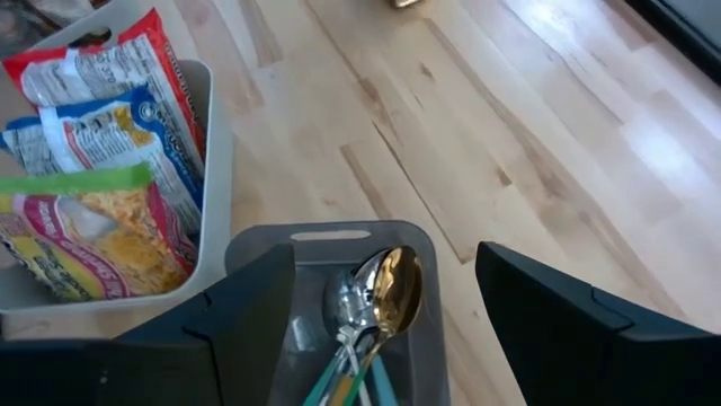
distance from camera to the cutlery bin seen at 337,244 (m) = 0.270
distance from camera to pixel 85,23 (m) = 0.319
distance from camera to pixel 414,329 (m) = 0.291
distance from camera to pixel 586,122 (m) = 0.380
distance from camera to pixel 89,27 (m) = 0.325
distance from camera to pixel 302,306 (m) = 0.306
